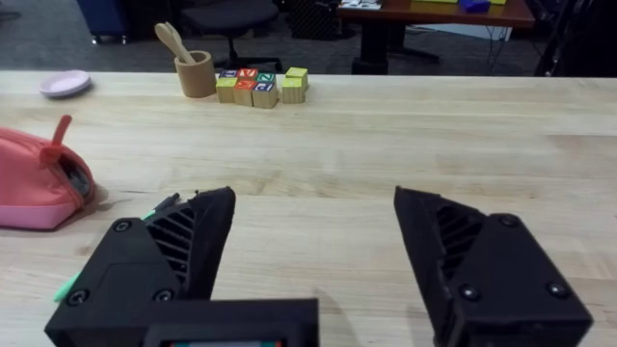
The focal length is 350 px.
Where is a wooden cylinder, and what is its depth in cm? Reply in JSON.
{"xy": [196, 73], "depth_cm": 55.8}
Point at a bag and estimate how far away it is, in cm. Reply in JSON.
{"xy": [48, 188], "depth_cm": 35.6}
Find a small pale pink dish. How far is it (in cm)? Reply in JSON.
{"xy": [67, 82], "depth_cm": 61.5}
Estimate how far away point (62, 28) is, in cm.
348.2
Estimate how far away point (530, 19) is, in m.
1.19
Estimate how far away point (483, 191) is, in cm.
40.4
